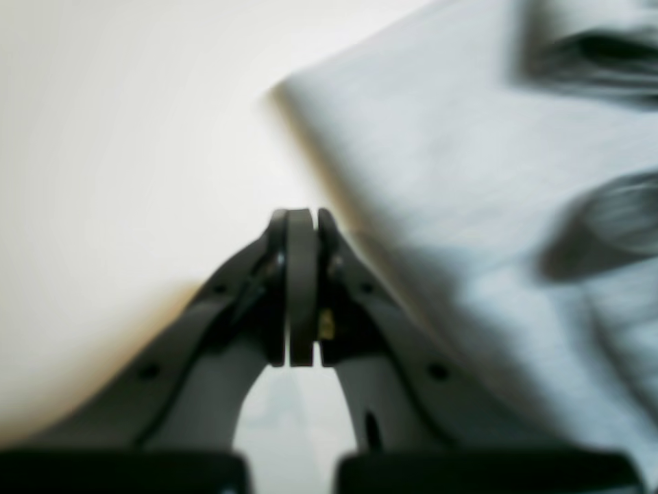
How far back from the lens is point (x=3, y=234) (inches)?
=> 5.9 inches.
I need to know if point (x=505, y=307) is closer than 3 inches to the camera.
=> No.
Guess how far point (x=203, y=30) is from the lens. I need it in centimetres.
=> 16.5 centimetres.
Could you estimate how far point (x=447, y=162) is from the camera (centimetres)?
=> 18.0 centimetres.
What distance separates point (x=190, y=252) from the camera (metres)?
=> 0.162 metres.
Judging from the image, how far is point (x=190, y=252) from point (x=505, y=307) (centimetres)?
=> 14.9 centimetres.
